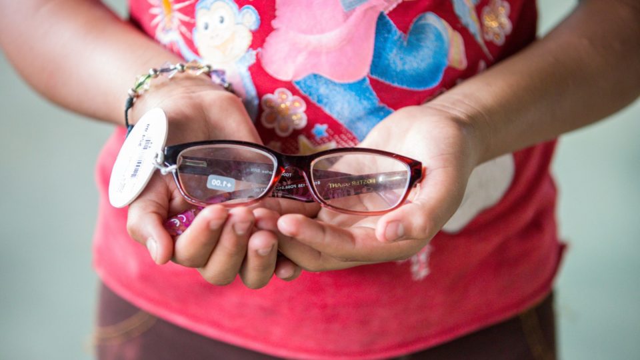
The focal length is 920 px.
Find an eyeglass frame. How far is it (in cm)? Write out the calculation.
Position in the image: (286, 164)
Edges: (156, 164), (422, 178)
Apparent size = √((422 - 156)² + (178 - 164)²) = 266 px
Real size ≈ 13.6 cm
Distance = focal length · real size / apparent size = 920 · 13.6 / 266 = 47.0 cm
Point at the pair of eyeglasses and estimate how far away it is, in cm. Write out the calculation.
Position in the image: (290, 177)
Edges: (158, 165), (416, 183)
Apparent size = √((416 - 158)² + (183 - 165)²) = 259 px
Real size ≈ 13.4 cm
Distance = focal length · real size / apparent size = 920 · 13.4 / 259 = 47.6 cm
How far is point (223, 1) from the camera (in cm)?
47.1
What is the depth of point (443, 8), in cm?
47.5
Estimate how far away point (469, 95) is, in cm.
47.9
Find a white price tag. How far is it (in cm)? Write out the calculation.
Position in the image: (137, 158)
Edges: (115, 207), (161, 109)
Apparent size = √((161 - 115)² + (207 - 109)²) = 108 px
Real size ≈ 5.3 cm
Distance = focal length · real size / apparent size = 920 · 5.3 / 108 = 45.1 cm
